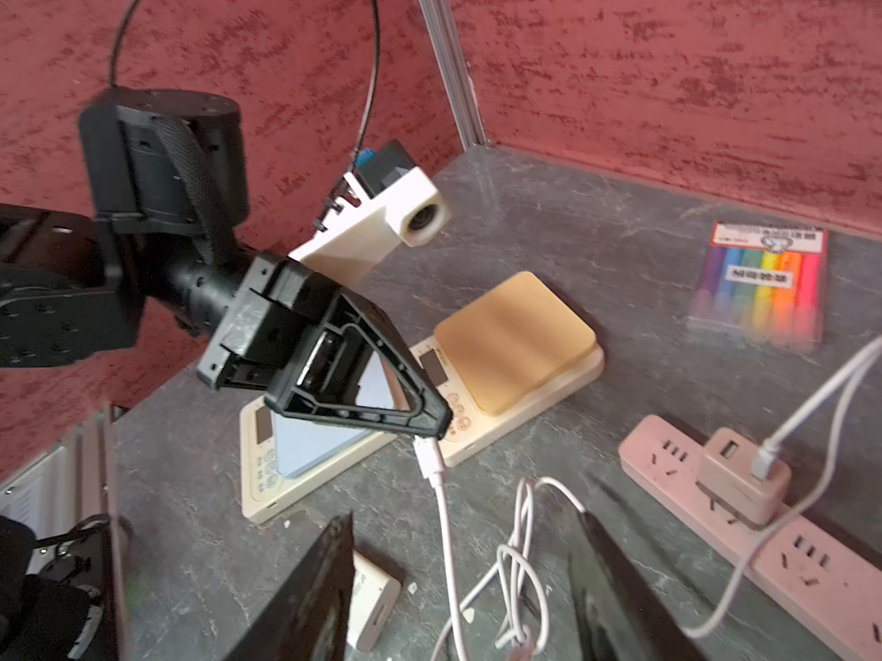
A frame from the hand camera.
Query: Forward gap along the approach axis between gripper tips and the connector seen at x=752, y=498? Report lengths in cm. Answer in a sentence.
Result: It's 10.7 cm.
Query: whats the distance to the pink power strip from the gripper fingers
Report lengths in cm. Tell me briefly.
Result: Close to 27.4 cm.
Query: Where's the connector seen at x=752, y=498 relative to the claw, left or right? Tell me briefly.
Result: Right, judging by the image.
